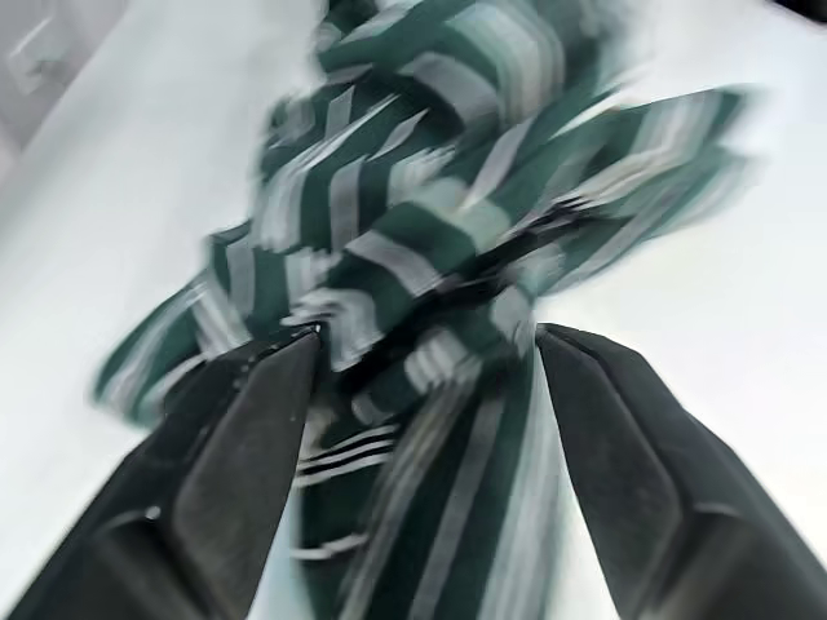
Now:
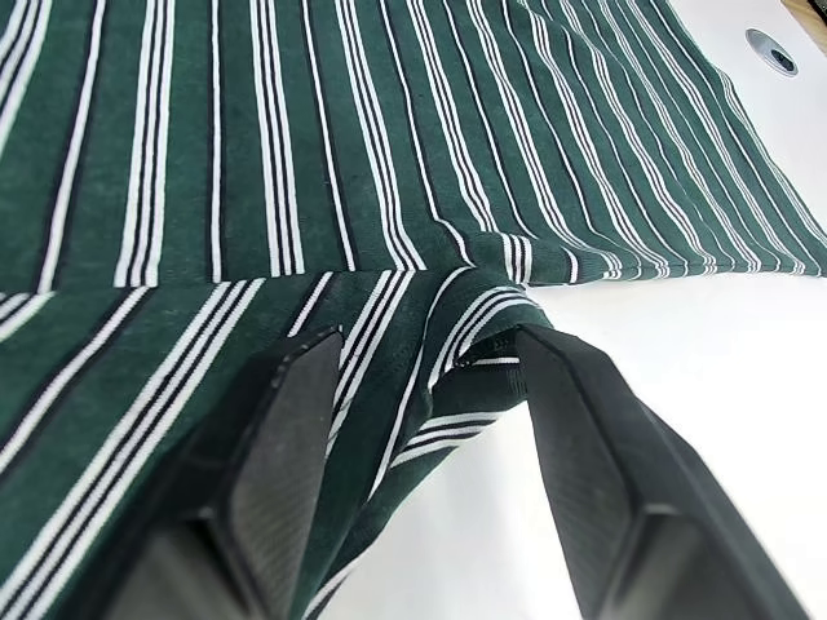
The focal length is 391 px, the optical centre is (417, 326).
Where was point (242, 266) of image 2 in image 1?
moved
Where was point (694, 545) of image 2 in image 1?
on the gripper
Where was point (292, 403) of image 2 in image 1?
on the gripper
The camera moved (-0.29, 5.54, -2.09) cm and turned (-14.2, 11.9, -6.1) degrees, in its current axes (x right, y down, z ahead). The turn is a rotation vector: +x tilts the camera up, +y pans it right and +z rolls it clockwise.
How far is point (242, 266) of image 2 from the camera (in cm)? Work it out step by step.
In image 1: it moved, so can't triangulate
Depth by eye ≈ 12.1 cm
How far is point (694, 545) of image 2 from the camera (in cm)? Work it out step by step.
In image 1: it moves with the camera, so can't triangulate
Depth by eye ≈ 4.9 cm
